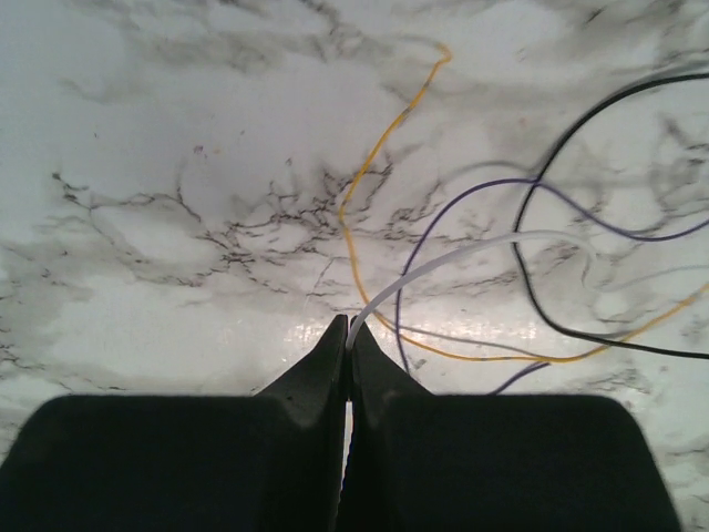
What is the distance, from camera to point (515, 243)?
208 millimetres

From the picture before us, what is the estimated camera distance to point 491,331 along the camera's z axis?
8.73 inches

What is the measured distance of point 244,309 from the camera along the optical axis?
8.29 inches

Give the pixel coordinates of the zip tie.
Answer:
[465,253]

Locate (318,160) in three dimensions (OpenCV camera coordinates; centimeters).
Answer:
(-1.6, -4.7, 19.1)

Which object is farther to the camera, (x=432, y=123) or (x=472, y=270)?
(x=472, y=270)

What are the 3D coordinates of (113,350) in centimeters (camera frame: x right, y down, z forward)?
(-11.9, 4.1, 21.3)

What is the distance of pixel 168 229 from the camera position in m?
0.20

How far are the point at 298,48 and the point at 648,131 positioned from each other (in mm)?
161

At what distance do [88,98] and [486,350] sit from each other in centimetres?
21.8

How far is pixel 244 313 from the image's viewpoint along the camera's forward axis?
211 millimetres

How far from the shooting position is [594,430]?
32mm

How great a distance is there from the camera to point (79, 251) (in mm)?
197

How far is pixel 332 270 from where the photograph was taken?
0.679 feet

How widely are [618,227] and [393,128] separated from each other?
0.12 metres

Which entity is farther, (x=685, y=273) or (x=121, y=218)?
(x=685, y=273)

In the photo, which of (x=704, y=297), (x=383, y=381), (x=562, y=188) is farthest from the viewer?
(x=704, y=297)

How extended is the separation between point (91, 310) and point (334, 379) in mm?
169
